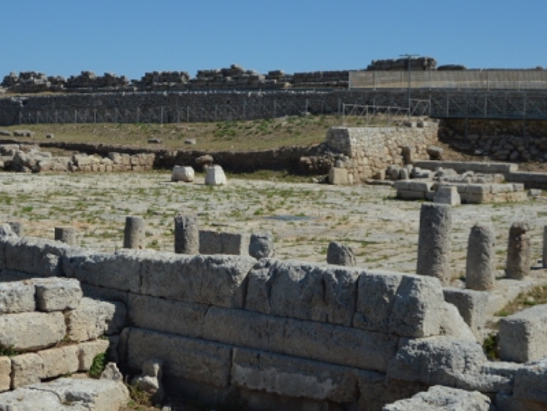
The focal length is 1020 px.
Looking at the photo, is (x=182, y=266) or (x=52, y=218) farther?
(x=52, y=218)

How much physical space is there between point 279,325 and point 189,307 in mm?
1080

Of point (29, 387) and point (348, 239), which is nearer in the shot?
point (29, 387)

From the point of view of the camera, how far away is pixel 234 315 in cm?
953

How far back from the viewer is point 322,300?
9039 mm

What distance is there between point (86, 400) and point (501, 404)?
3.48 metres

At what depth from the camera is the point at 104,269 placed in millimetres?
10572

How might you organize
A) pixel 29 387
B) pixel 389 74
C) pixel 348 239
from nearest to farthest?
pixel 29 387
pixel 348 239
pixel 389 74

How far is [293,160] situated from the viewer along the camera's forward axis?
119 ft

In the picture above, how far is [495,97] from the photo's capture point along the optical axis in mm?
43940

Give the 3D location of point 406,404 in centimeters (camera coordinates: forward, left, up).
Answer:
(748, -97, -145)

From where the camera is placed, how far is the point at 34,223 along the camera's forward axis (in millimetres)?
21184

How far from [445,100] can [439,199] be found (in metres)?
17.9

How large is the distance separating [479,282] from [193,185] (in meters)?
19.4

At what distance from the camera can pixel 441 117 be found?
44213 millimetres

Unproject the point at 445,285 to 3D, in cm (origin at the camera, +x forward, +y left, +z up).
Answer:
(1370, -228, -107)

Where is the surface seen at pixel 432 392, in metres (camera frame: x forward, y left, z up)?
(7.80, -1.21, -1.42)

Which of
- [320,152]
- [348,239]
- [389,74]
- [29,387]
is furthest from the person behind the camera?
[389,74]

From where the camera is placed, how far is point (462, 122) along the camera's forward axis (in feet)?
143

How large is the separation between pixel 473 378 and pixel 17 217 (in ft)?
52.5

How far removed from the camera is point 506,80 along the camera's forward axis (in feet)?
163

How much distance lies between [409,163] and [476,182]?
757 centimetres

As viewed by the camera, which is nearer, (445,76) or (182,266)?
(182,266)
